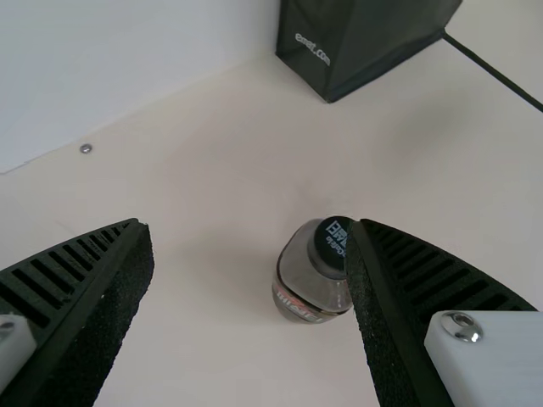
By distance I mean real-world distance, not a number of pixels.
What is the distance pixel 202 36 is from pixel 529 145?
489mm

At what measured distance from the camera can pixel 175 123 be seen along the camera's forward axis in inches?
17.65

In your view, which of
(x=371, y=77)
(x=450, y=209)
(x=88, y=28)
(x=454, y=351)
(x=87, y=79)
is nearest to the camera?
(x=454, y=351)

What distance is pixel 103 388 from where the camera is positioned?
30.7cm

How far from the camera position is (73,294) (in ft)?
0.262

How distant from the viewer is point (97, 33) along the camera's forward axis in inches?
13.41

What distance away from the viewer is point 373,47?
1.483 feet

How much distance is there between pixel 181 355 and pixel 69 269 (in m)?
0.274

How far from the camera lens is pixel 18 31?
29.8cm

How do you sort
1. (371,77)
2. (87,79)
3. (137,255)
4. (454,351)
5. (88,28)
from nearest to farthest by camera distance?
(454,351), (137,255), (88,28), (87,79), (371,77)

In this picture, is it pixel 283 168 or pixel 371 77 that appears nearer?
pixel 283 168

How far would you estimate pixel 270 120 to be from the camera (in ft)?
1.519

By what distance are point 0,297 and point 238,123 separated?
39.9 centimetres

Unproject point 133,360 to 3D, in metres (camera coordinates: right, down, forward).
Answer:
(-0.134, 0.158, 0.320)

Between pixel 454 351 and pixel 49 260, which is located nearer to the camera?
pixel 454 351

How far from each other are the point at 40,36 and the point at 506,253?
22.09 inches

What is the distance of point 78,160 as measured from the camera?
412mm

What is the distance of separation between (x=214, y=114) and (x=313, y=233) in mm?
298

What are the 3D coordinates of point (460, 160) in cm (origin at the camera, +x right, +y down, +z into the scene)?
(26.3, -5.3, 45.8)

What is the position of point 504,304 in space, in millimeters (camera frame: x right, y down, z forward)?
(54, 25, 76)

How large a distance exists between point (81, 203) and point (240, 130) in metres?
0.216

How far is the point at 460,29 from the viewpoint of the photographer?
589mm

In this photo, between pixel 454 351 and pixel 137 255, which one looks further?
pixel 137 255
